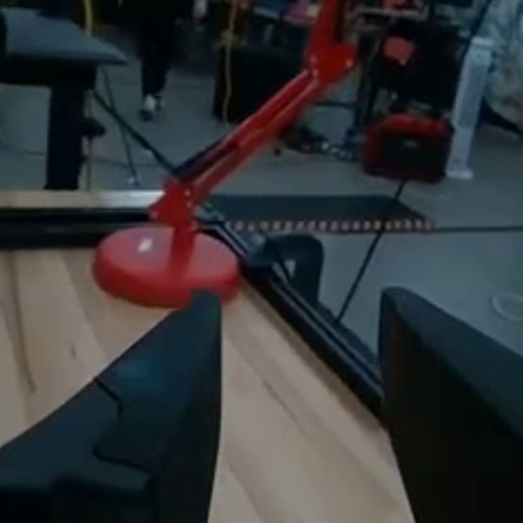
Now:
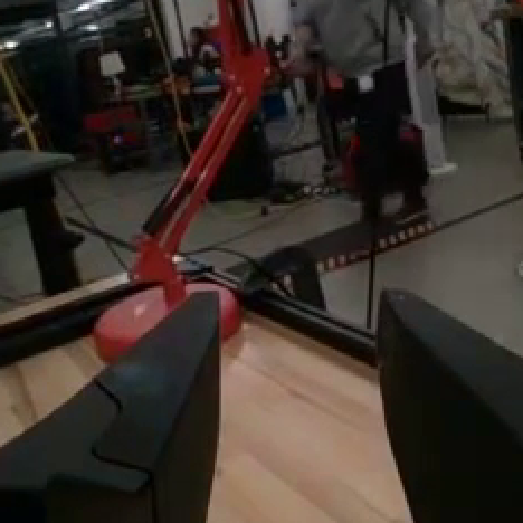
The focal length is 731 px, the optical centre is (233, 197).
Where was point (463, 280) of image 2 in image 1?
[439, 288]
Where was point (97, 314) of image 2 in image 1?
[103, 232]
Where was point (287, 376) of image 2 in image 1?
[265, 367]
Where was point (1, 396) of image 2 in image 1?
out of view
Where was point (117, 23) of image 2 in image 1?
out of view
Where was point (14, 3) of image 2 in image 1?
out of view
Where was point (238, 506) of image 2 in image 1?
hidden
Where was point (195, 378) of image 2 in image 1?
on the gripper
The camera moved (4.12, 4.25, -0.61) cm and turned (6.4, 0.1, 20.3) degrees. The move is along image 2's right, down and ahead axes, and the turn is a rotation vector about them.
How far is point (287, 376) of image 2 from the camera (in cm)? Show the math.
In image 1: (265, 367)
Lens distortion: small
Without the rotation = (265, 367) rotated by (-6.4, -0.1, -20.3) degrees = (338, 432)
Shift in y = 432 - 376 = 56 px
Pixels from centre = 432 - 197 = 235 px
Depth = (focal length × move down - pixels from centre × move ahead) / shift = (731 × 4.25 - 235 × (-0.61)) / 56 = (3106.75 - (-143.35)) / 56 = 3250.1 / 56 = 58.0 cm
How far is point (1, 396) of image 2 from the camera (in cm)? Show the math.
In image 1: out of view, so can't triangulate
Estimated depth ≈ 66.3 cm
